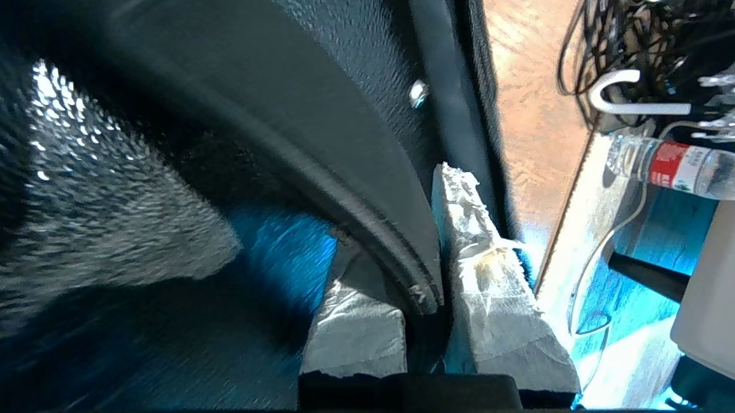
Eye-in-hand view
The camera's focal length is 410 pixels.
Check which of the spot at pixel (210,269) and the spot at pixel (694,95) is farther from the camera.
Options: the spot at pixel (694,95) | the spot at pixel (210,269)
the spot at pixel (694,95)

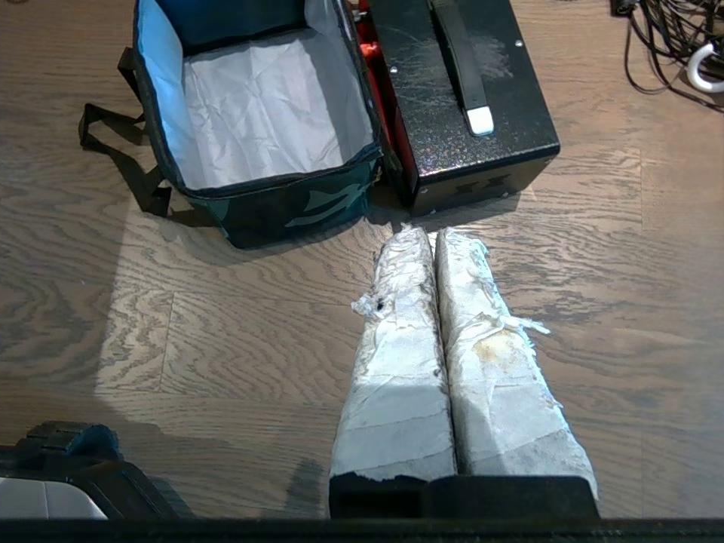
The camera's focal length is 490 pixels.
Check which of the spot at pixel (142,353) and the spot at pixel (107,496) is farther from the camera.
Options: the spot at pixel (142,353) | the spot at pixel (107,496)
the spot at pixel (142,353)

